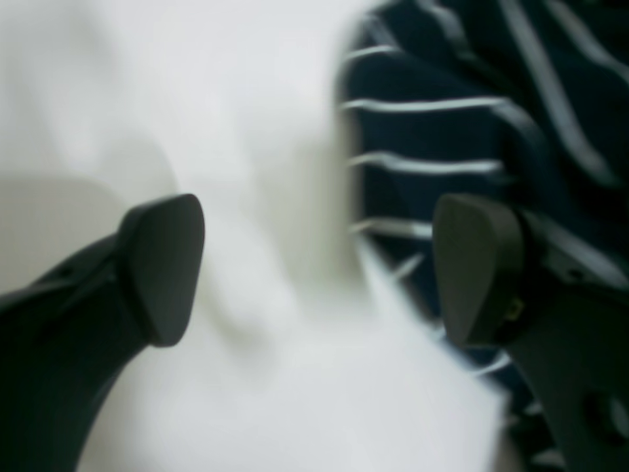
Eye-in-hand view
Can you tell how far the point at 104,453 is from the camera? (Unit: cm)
13.4 centimetres
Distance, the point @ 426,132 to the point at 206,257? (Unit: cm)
10.8 centimetres
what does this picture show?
a gripper's two dark fingers are above a pale surface next to some dark striped cloth.
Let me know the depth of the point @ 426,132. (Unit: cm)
14.8 centimetres
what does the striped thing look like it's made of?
soft fabric
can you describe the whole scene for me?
two dark gripper fingers reach in from the lower left and lower right over a pale, blurry surface. on the right there's a bunched-up piece of dark navy fabric with thin white stripes, partly behind the right finger. the rest of the view is mostly plain white with soft shadows.
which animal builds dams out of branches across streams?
a beaver
